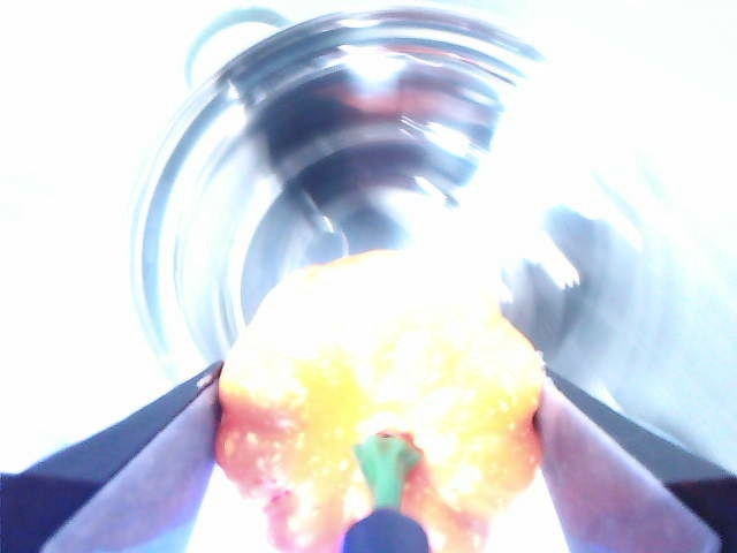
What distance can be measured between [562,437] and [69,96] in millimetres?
423

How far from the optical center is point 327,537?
95 mm

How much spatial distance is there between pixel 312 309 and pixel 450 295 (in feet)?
0.094

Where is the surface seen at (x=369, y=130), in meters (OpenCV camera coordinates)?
(-0.005, -0.084, 0.302)

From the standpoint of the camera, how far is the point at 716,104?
38.0 cm

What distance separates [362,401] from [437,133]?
23.5 centimetres

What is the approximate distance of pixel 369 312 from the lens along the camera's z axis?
0.335ft

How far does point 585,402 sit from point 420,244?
0.760 ft

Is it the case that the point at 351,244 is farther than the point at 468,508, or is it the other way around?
the point at 351,244

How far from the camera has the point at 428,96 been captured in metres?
0.286

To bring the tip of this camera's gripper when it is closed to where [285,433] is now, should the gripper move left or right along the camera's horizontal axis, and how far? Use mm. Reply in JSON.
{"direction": "left", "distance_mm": 18}

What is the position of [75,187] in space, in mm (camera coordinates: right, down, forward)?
(-215, -62, 372)

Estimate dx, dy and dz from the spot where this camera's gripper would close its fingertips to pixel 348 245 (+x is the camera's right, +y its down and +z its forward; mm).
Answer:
(-19, -44, 199)

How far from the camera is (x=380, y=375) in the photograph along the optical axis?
100 millimetres

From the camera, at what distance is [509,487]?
0.102 m

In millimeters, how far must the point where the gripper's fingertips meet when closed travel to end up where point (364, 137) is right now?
203

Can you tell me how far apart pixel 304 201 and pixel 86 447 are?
0.811ft

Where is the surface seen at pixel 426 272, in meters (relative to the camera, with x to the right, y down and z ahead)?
(0.010, -0.001, 0.110)

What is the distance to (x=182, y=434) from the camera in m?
0.095

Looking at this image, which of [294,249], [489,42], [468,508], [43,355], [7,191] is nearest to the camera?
[468,508]

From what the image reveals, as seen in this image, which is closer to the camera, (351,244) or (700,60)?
(351,244)

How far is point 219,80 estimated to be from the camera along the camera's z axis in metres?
0.253

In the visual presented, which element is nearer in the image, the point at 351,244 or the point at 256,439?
the point at 256,439

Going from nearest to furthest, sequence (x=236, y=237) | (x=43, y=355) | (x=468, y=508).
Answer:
(x=468, y=508)
(x=236, y=237)
(x=43, y=355)

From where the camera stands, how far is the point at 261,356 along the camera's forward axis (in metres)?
0.104

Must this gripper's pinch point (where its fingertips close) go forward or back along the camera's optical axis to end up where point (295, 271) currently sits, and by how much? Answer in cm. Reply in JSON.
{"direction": "forward", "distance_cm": 19.3}

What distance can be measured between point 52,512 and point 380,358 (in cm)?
5.6
